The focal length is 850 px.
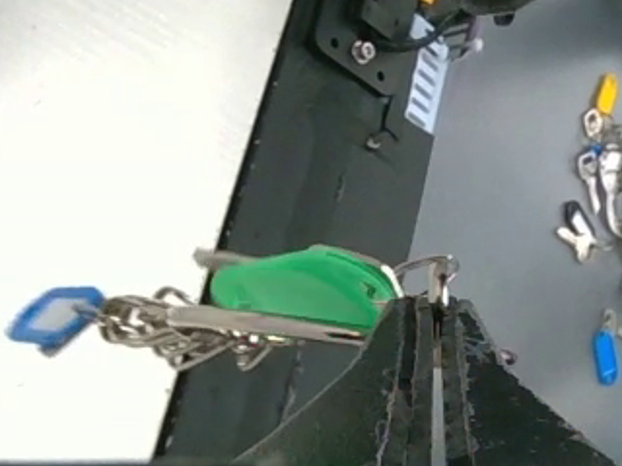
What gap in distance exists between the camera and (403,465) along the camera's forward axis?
3.07 inches

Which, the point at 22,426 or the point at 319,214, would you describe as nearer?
the point at 22,426

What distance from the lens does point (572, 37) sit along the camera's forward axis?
67.8 cm

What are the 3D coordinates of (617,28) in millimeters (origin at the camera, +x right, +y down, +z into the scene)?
(279, -187, 733)

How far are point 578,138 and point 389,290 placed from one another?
0.568m

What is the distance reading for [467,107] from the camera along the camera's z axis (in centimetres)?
57.8

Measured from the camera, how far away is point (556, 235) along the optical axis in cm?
65.2

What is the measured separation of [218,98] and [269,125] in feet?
0.111

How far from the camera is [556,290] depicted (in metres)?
0.648

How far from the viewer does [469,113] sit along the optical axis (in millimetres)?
580

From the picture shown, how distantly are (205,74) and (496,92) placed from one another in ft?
0.832

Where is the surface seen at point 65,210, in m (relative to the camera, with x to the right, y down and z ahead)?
(-0.104, -0.010, 0.384)

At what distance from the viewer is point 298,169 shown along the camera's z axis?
472mm

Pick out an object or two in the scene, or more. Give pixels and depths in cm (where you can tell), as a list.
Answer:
- grey bench (527, 131): 62.8 cm
- silver keys (177, 325)
- blue-headed key (57, 317)
- green-headed key (304, 286): 16.8 cm

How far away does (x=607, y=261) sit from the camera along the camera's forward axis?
2.313 feet

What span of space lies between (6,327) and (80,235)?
4.9 cm

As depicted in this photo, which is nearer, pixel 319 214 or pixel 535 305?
pixel 319 214
